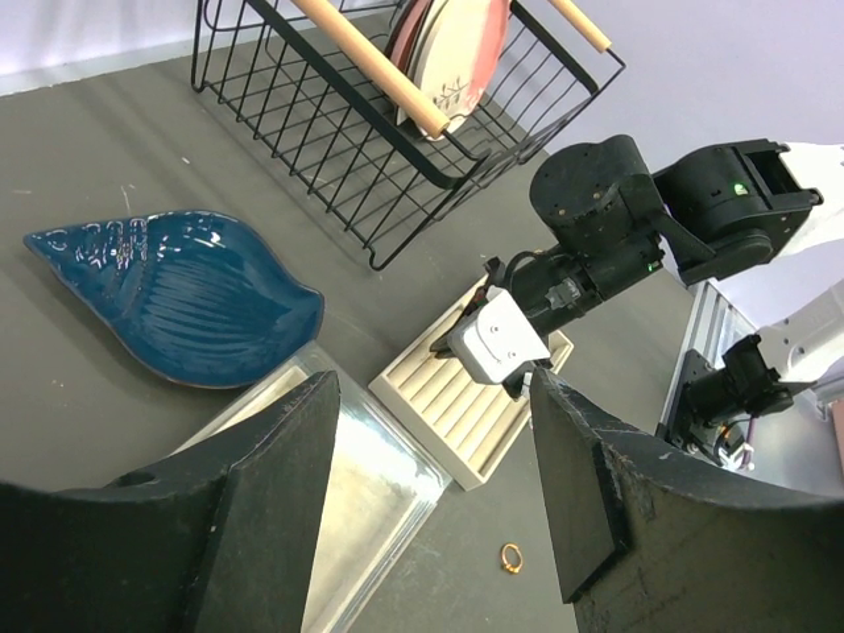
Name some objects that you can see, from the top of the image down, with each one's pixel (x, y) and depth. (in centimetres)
1. pink plate: [458, 57], 65.4 cm
2. black wire dish rack: [332, 128], 62.1 cm
3. blue leaf-shaped plate: [199, 298], 42.1 cm
4. white slatted box: [468, 426], 49.0 cm
5. clear rectangular tray: [383, 487], 37.5 cm

